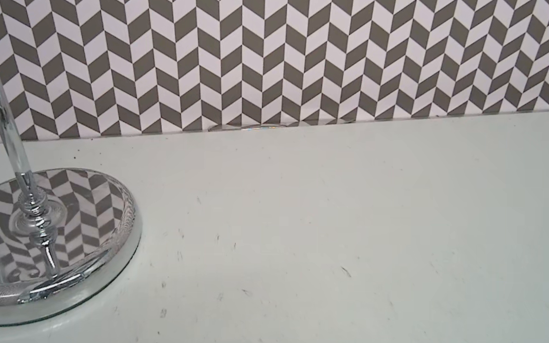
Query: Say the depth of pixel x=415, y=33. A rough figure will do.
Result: 19 in.
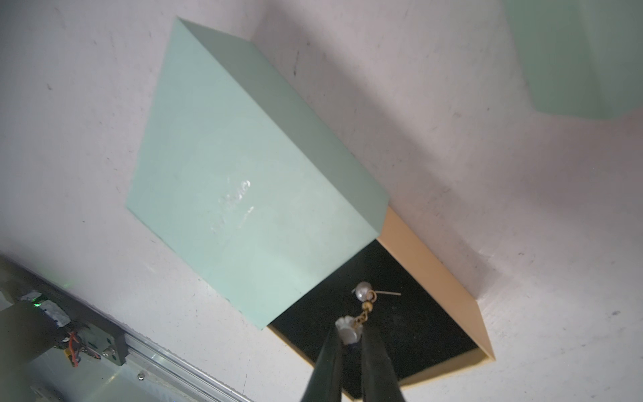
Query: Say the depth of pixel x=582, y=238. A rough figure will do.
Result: 4 in.
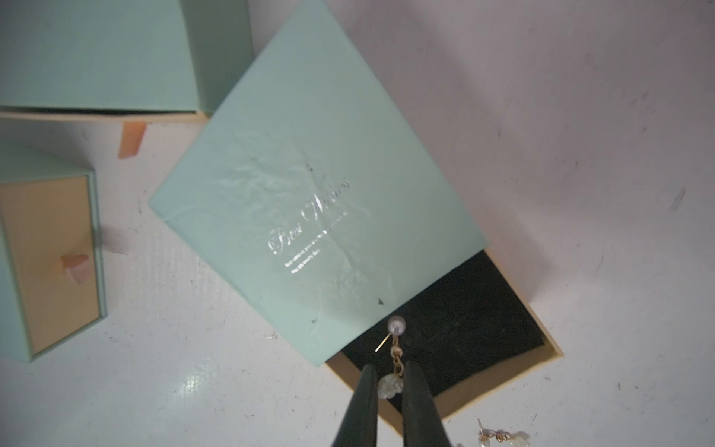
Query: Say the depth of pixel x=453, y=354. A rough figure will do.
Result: 5 in.
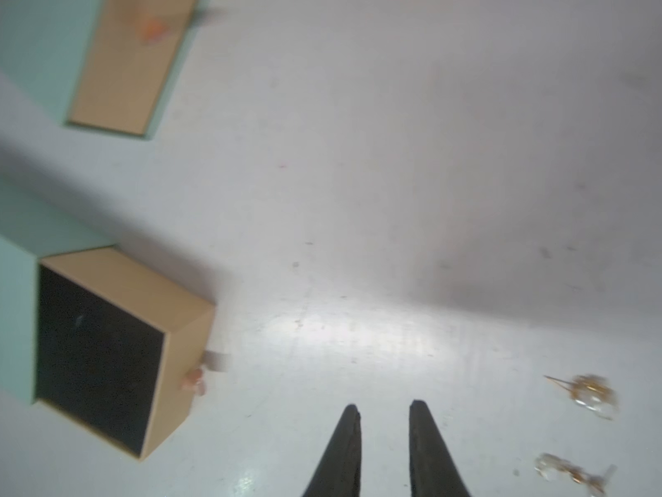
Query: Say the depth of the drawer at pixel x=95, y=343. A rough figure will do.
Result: 7 in.
